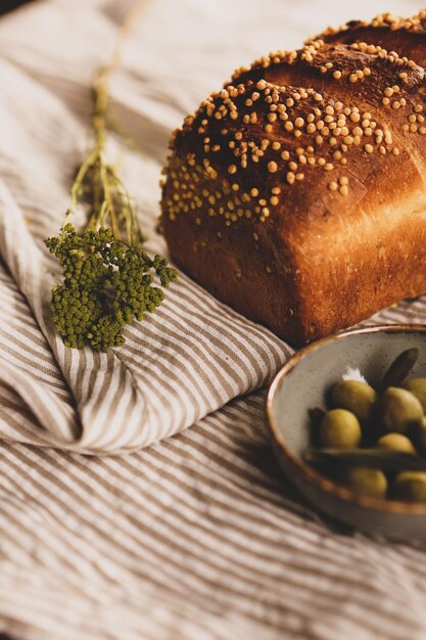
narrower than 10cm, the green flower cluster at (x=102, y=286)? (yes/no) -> yes
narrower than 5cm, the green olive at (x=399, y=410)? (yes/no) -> yes
